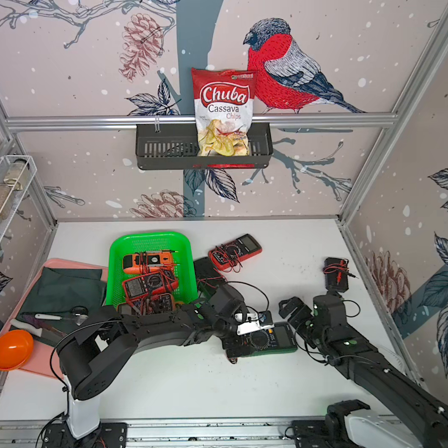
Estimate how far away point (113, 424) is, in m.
0.765
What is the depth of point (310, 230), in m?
1.204
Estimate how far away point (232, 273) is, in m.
1.040
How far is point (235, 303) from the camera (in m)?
0.694
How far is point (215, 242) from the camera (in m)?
1.142
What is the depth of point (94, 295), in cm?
99.3
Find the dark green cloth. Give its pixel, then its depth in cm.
(53, 288), 101.8 cm
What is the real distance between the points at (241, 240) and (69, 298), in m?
0.626
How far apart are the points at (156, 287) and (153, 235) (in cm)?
19.2
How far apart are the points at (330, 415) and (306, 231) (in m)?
0.700
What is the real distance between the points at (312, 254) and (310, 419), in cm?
54.9
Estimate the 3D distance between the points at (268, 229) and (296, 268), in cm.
20.5
